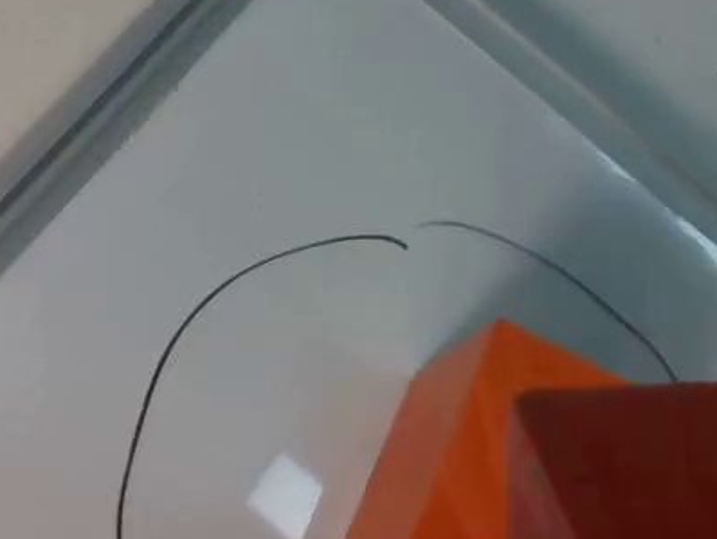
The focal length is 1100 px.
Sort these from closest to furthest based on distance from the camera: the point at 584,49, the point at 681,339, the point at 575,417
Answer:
the point at 575,417 → the point at 681,339 → the point at 584,49

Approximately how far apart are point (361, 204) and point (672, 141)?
0.10m

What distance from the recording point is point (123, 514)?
0.24m

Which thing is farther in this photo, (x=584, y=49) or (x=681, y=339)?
(x=584, y=49)

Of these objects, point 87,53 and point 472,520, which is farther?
point 87,53

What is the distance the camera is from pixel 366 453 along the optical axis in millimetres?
258

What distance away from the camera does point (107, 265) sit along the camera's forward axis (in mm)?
256

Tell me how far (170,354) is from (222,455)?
26mm

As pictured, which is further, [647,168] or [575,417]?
[647,168]

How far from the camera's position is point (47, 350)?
246 millimetres

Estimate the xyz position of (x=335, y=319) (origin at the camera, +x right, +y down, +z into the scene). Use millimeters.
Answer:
(-5, 12, 266)

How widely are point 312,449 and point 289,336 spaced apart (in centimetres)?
2.8

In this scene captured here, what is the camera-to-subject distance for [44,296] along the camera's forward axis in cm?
25.0

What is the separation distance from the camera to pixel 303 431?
0.26 meters

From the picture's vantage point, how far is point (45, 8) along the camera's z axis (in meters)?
0.28

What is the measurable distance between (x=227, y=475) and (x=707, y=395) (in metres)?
0.15

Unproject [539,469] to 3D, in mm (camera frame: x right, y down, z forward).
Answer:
(18, 20, 110)

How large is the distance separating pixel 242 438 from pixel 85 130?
0.270 ft

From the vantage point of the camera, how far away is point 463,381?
0.714 ft

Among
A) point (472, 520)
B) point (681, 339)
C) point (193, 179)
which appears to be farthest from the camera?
point (681, 339)

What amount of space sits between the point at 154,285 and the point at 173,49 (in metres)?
0.06

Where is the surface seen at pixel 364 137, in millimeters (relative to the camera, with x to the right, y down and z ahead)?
(2, -34, 283)

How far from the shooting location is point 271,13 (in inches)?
11.30
